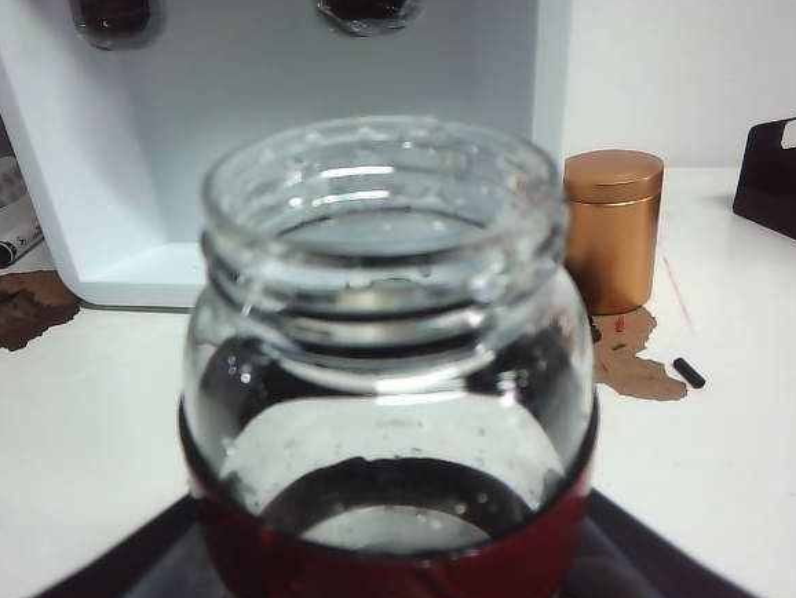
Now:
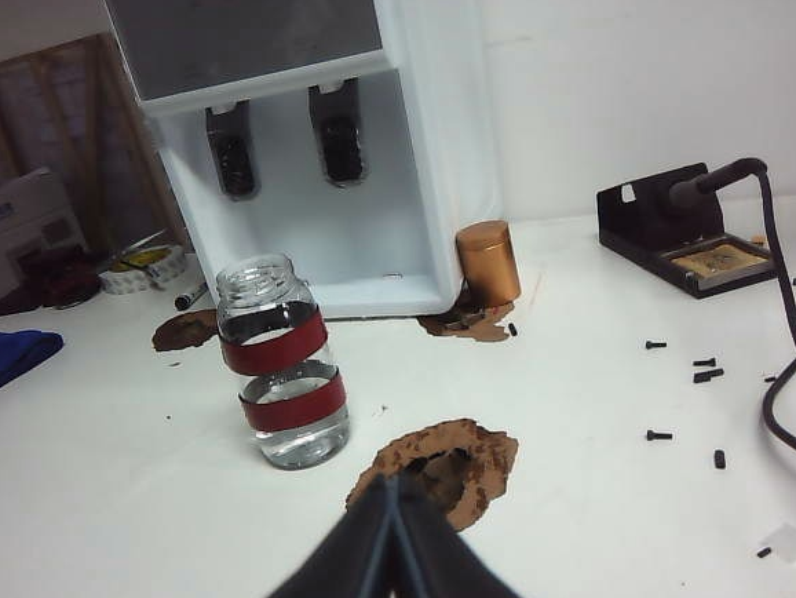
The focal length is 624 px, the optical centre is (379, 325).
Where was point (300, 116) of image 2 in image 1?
out of view
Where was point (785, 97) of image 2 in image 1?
out of view
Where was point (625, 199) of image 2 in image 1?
[786, 143]
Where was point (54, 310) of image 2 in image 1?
out of view
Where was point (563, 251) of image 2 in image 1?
[675, 220]
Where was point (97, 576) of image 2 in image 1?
out of view
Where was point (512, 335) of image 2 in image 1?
[693, 386]
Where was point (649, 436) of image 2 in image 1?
out of view
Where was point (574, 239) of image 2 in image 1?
[685, 201]
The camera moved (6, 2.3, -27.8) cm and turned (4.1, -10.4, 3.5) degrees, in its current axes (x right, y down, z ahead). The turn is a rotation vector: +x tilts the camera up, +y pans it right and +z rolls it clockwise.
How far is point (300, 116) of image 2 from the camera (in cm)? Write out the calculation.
Match in image 1: out of view, so can't triangulate
Estimated depth ≈ 54.1 cm
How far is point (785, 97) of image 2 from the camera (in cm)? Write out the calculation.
Match in image 1: out of view, so can't triangulate
Estimated depth ≈ 60.9 cm
